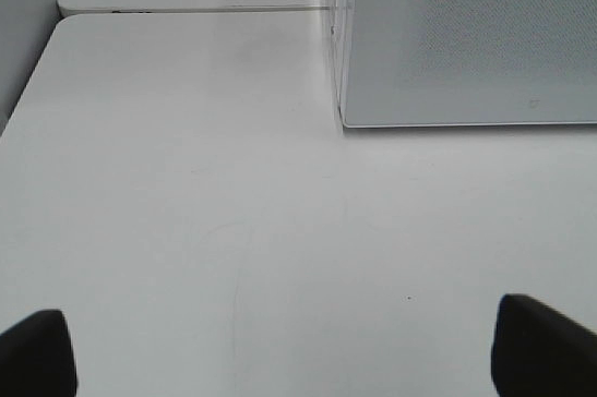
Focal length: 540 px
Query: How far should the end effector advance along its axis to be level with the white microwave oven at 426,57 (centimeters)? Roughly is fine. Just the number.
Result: 38
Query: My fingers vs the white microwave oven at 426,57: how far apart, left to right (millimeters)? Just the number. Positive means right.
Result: +126
